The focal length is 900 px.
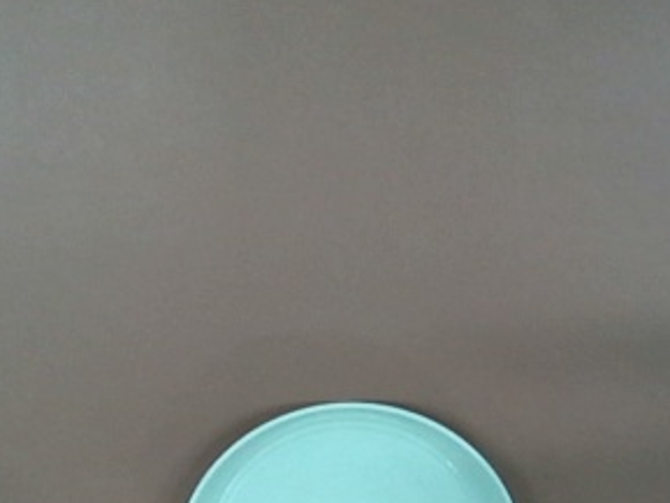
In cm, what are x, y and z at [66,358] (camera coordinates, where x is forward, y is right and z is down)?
(50.3, -15.2, 6.1)

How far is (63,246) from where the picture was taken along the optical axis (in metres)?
0.497

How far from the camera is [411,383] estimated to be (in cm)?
50.5

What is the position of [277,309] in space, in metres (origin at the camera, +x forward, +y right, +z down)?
(0.501, -0.032, 0.033)

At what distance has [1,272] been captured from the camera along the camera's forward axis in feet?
1.635

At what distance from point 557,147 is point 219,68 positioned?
18.7cm

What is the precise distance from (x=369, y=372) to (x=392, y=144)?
0.414ft

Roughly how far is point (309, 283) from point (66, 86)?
16.8 centimetres

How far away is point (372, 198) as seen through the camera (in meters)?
0.496

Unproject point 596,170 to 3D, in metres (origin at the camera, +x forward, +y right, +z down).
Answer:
(0.496, 0.142, -0.043)

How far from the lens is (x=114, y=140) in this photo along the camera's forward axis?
0.493 meters

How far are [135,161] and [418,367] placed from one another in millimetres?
193

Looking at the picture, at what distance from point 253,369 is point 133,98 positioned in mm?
161

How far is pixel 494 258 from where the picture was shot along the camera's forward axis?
0.500m

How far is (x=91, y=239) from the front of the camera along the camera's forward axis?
49.7 centimetres

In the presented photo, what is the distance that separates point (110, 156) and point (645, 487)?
35.7cm

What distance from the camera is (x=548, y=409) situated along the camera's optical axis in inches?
19.96

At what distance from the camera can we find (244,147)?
0.494m
